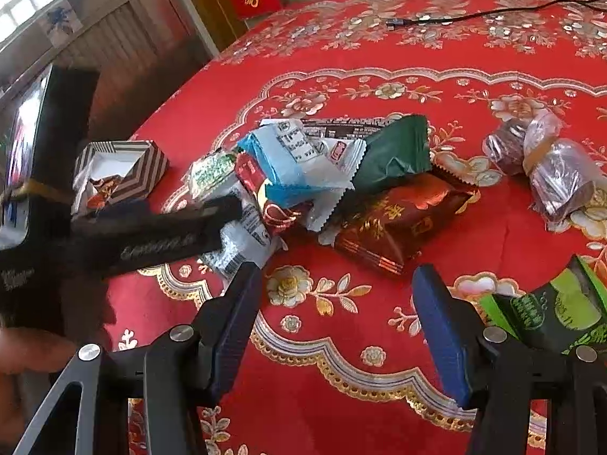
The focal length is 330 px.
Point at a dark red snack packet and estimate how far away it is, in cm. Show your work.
Location: (404, 215)
Edge pixels: (361, 260), (438, 177)
Size in the image = sqrt((438 - 361)^2 + (260 - 177)^2) = 113 px
True size ≈ 6.3 cm
Depth = focal length * true size / size in the image = 330 * 6.3 / 113 = 18.4 cm
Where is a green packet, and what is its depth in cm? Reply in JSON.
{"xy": [398, 150], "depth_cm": 18.8}
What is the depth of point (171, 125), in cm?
40.7
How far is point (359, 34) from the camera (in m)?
0.401
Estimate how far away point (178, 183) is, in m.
0.306
